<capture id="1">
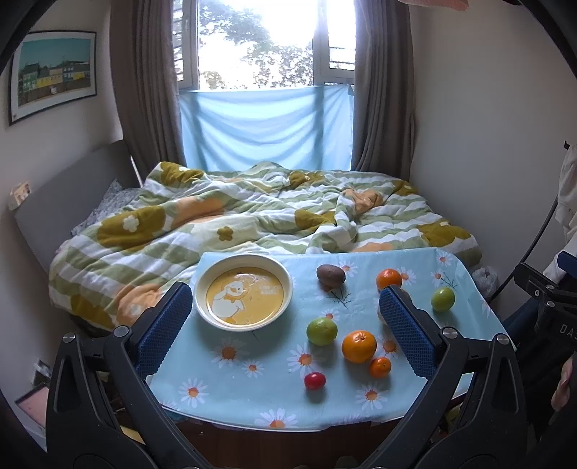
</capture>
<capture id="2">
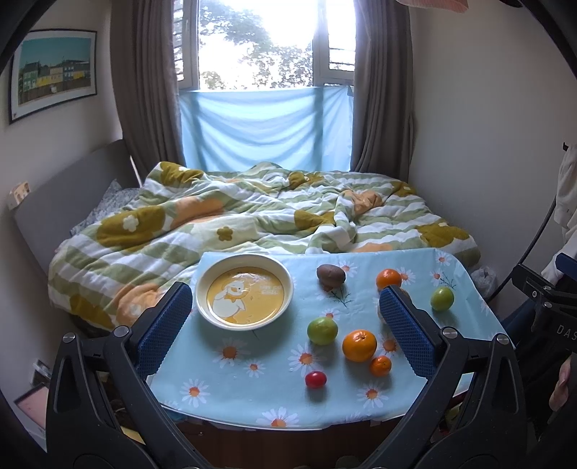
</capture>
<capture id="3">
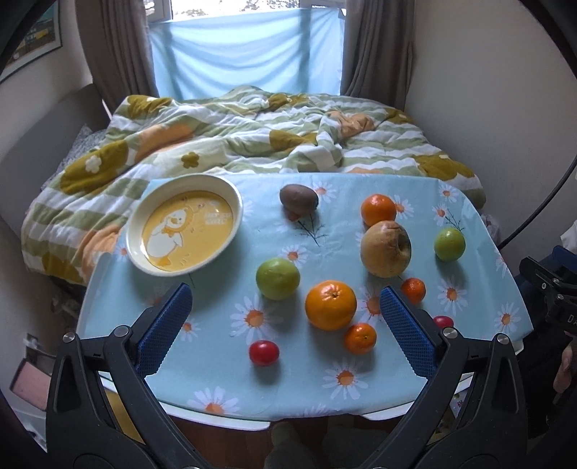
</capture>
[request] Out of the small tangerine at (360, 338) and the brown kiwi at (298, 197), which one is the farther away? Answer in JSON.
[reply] {"result": "brown kiwi"}
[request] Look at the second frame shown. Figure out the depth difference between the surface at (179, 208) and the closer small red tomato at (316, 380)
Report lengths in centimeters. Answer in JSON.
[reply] {"result_cm": 64}
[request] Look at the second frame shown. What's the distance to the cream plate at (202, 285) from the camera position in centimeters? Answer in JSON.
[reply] {"result_cm": 43}
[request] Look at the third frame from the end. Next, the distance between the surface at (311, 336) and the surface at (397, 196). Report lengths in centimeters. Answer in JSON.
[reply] {"result_cm": 105}
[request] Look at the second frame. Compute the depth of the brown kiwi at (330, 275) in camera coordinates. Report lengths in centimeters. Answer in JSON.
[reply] {"result_cm": 45}
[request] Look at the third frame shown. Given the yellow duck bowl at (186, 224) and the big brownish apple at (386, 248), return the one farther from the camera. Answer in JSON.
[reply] {"result": "yellow duck bowl"}
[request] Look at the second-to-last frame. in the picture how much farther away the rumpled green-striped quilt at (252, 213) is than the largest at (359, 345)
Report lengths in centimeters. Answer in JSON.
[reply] {"result_cm": 71}
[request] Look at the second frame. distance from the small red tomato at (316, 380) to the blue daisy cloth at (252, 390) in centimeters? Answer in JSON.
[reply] {"result_cm": 10}
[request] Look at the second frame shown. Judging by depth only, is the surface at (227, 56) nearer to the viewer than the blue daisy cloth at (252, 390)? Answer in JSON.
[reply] {"result": false}
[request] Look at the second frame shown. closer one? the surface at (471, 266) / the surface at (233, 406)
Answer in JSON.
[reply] {"result": "surface at (233, 406)"}
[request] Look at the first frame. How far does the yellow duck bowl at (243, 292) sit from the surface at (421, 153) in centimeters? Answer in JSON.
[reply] {"result_cm": 144}
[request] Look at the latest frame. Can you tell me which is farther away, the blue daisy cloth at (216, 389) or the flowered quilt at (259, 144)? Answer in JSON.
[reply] {"result": "flowered quilt"}
